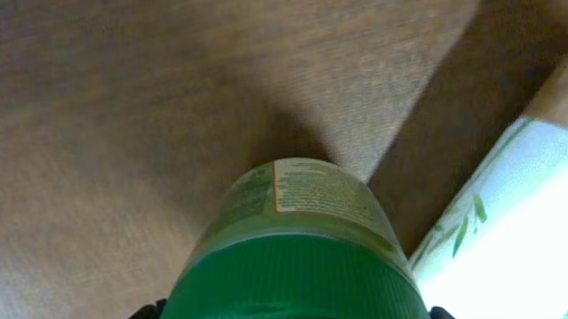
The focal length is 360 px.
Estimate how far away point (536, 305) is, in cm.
12.8
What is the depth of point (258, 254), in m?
0.080
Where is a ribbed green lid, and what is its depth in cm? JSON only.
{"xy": [281, 279], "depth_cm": 7.3}
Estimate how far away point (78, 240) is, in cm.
15.8
